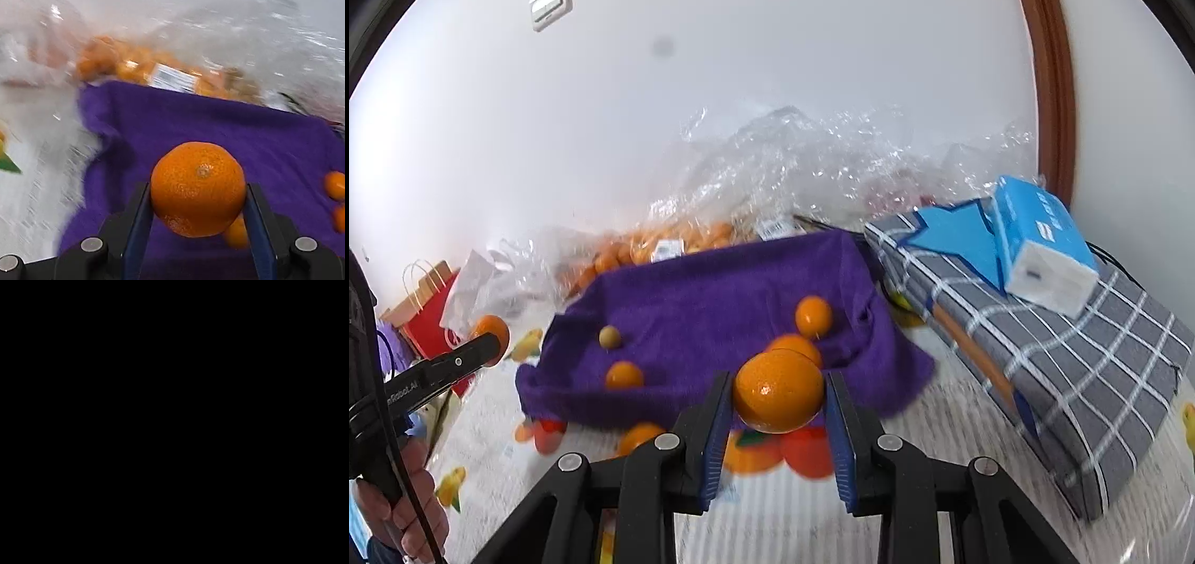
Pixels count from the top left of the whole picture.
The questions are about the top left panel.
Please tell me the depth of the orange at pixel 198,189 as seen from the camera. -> ~10.6 centimeters
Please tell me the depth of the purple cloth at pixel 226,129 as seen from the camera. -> ~36.3 centimeters
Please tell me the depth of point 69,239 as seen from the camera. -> ~16.3 centimeters
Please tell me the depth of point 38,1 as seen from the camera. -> ~21.0 centimeters
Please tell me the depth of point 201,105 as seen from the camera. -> ~34.8 centimeters
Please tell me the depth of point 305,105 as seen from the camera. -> ~42.6 centimeters
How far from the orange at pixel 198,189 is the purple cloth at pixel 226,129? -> ~26.5 centimeters
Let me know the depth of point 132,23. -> ~41.3 centimeters
